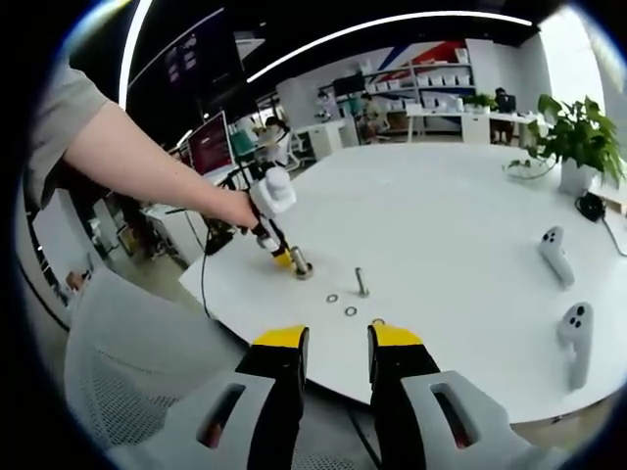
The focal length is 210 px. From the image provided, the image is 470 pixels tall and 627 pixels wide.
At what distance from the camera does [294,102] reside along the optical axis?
528.8 cm

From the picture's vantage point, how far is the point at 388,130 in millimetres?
4430

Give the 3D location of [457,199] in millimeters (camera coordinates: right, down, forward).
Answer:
(341, -96, 476)

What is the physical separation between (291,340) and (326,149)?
3.819 m

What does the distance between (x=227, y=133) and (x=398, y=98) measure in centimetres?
531.9

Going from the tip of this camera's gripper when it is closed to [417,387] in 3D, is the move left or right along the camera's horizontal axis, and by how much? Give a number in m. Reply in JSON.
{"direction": "right", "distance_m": 0.018}

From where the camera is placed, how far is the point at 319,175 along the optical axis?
91.4 cm

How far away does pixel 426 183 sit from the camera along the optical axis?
589 mm

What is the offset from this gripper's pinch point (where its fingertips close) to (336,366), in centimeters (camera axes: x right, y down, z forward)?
(-0.2, 12.1, 11.1)

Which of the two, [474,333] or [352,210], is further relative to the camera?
[352,210]

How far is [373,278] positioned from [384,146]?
97.6cm

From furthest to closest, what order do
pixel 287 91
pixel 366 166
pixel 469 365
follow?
pixel 287 91, pixel 366 166, pixel 469 365

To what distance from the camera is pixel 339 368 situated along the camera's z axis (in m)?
0.236

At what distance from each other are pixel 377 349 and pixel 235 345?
0.335m

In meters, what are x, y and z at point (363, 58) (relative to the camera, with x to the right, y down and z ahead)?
(0.919, -4.741, 3.995)

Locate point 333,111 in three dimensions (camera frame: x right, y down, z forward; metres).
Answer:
(0.104, -3.249, 4.750)

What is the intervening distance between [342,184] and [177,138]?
599.9cm

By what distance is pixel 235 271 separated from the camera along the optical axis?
48.1cm

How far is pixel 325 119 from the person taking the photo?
509.2cm

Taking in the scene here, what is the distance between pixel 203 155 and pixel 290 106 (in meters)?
5.829

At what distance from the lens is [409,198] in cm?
54.2

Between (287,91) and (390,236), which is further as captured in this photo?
(287,91)

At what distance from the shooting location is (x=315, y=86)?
500.3 cm

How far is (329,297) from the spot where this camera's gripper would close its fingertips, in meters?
0.224

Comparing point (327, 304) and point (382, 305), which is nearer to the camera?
point (382, 305)

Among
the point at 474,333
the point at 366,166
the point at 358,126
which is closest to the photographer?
the point at 474,333

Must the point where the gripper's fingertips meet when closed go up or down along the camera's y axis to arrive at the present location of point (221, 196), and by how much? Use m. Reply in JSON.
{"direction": "up", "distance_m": 0.118}
